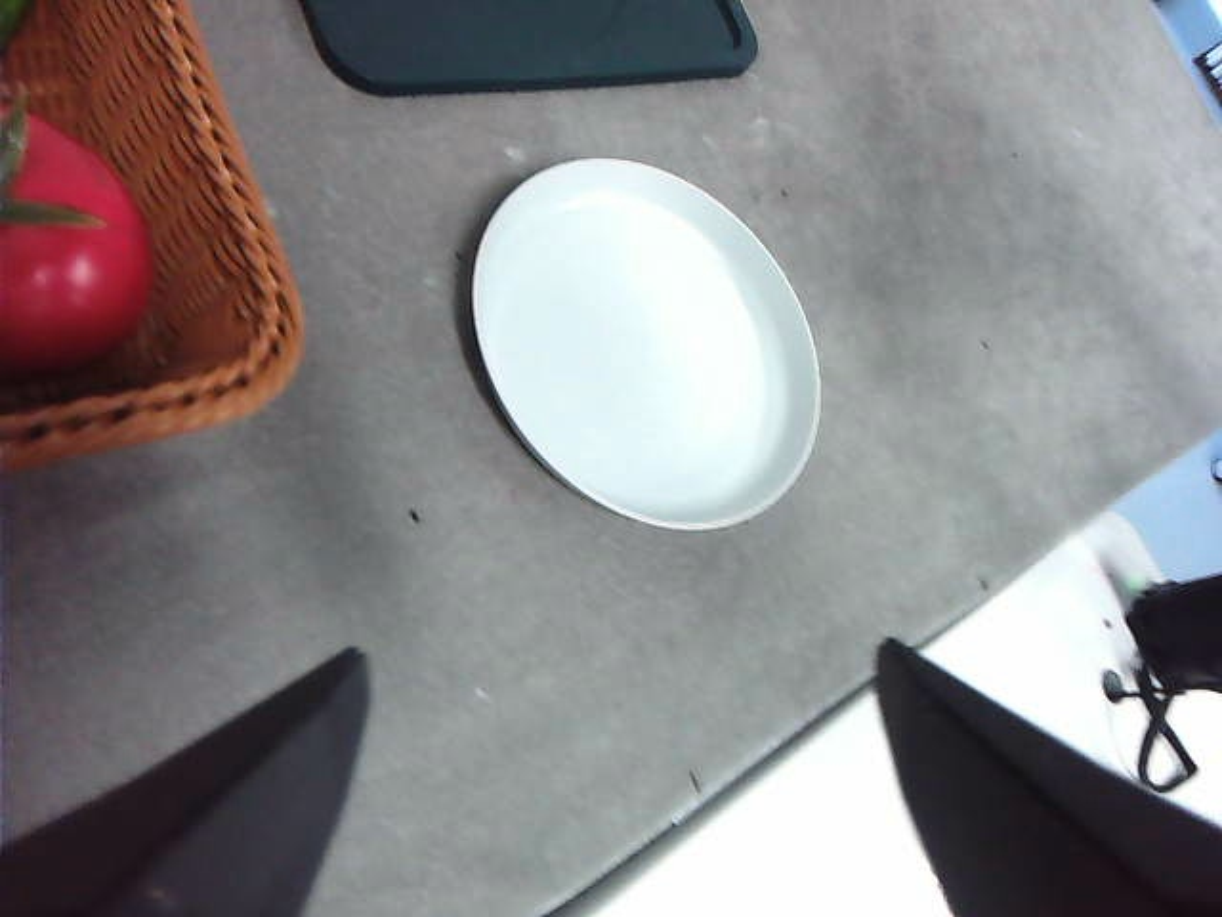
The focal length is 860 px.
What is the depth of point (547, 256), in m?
0.406
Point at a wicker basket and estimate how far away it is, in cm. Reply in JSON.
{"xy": [117, 71], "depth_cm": 30.4}
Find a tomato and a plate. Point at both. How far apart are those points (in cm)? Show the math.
Tomato: at (73, 281), depth ≈ 24.1 cm
Plate: at (646, 344), depth ≈ 42.0 cm
Gap across the image ≈ 16.3 cm
Depth gap = 42.0 - 24.1 = 17.9 cm
Total distance = √(gap across the image² + depth gap²) = √(16.3² + 17.9²) = 24.2 cm
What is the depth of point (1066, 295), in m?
0.629
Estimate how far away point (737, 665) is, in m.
0.392
